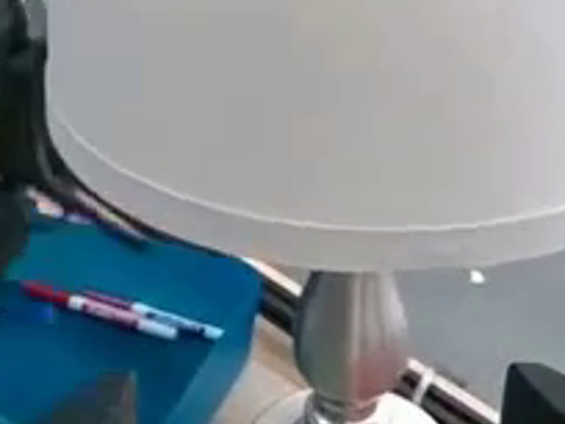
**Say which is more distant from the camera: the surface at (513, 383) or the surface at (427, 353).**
surface at (427, 353)

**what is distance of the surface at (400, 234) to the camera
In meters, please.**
0.258

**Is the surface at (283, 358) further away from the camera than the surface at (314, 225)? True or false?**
True.

